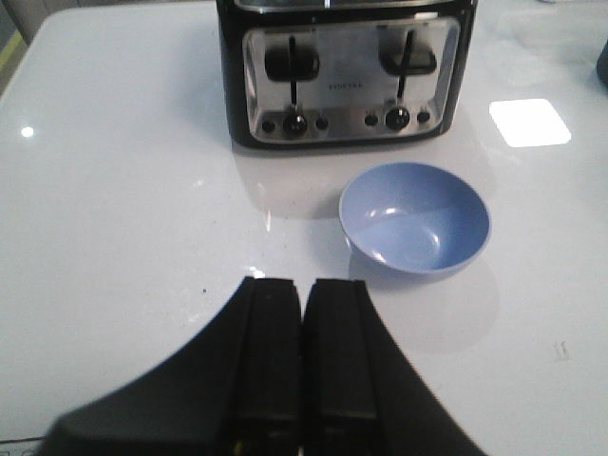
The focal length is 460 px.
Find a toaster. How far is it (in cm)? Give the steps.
Location: (319, 71)
Edges: (223, 74), (463, 74)
Size in the image = 463 − 223 = 240 px
True size ≈ 24.8 cm
Depth = focal length × true size ÷ size in the image = 460 × 24.8 ÷ 240 = 47.5 cm
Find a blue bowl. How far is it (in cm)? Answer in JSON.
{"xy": [410, 216], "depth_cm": 47.5}
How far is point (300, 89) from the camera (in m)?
0.49
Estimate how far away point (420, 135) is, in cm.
53.2
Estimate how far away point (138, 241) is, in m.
0.47
